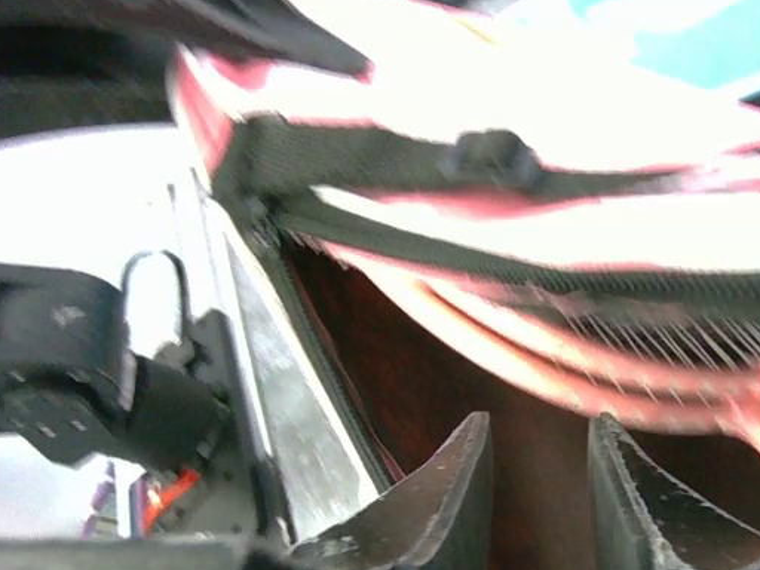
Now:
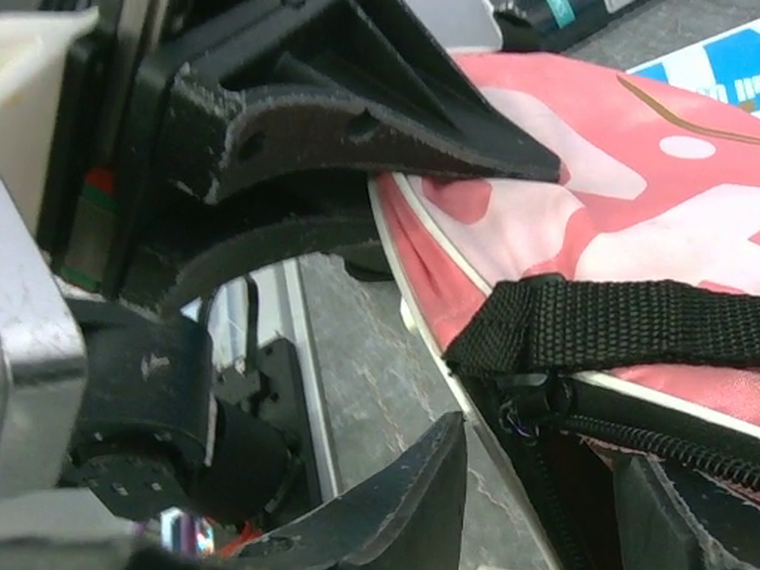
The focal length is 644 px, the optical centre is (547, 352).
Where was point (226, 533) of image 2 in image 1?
[166, 479]
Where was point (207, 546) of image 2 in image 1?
[155, 499]
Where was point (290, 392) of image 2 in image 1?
[220, 353]
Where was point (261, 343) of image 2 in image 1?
[196, 318]
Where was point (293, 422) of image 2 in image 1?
[222, 376]
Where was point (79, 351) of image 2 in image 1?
moved
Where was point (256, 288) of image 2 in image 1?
[182, 266]
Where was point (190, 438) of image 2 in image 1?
[104, 378]
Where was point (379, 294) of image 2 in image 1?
hidden
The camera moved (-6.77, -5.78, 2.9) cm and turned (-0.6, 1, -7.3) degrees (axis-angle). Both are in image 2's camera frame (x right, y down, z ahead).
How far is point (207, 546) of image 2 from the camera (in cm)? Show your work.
Match in image 1: (155, 499)
Lens distortion: small
With the camera's turn undone = (155, 499) rotated by (0.6, -1, 7.3) degrees = (125, 441)
Disparity in y = 441 - 546 = -105 px
Pixels from centre = 441 - 352 = 89 px
Depth = (focal length * move down - pixels from centre * move ahead) / disparity = (644 * (-5.78) - 89 * 2.9) / (-105) = (-3722.32 - 258.1) / (-105) = -3980.42 / (-105) = 37.9 cm
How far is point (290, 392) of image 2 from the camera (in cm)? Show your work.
Match in image 1: (220, 353)
Lens distortion: small
With the camera's turn undone = (220, 353) rotated by (0.6, -1, 7.3) degrees = (209, 304)
Disparity in y = 304 - 392 = -88 px
Pixels from centre = 304 - 352 = -48 px
Depth = (focal length * move down - pixels from centre * move ahead) / disparity = (644 * (-5.78) - (-48) * 2.9) / (-88) = (-3722.32 - (-139.2)) / (-88) = -3583.12 / (-88) = 40.7 cm
